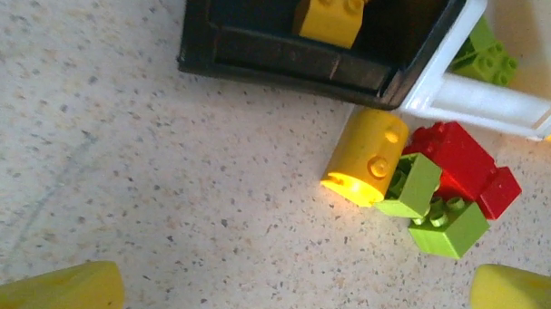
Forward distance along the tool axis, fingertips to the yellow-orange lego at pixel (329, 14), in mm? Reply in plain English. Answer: Only counting the approach direction, the yellow-orange lego at pixel (329, 14) is forward of the fingertip plane by 136 millimetres.
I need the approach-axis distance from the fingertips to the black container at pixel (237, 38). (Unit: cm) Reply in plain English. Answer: The along-axis distance from the fingertips to the black container at pixel (237, 38) works out to 9.5 centimetres.
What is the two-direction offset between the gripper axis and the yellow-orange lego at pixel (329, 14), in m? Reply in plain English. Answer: In the end effector's frame, pointing the fingers straight at the yellow-orange lego at pixel (329, 14) calls for a shift of 0.018 metres right and 0.053 metres up.
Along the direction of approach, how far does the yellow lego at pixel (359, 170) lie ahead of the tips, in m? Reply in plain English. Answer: The yellow lego at pixel (359, 170) lies ahead of the gripper tips, along the gripper axis, by 0.096 metres.
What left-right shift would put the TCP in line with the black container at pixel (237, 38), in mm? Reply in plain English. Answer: Lining my fingers up with the black container at pixel (237, 38) takes a sideways move of 27 millimetres left.
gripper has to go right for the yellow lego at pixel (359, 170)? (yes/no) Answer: yes
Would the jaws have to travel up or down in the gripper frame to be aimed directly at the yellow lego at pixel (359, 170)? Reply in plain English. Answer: To aim directly at the yellow lego at pixel (359, 170), the end effector must shift, in its own frame, down.
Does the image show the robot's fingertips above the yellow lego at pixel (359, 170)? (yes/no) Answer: No.
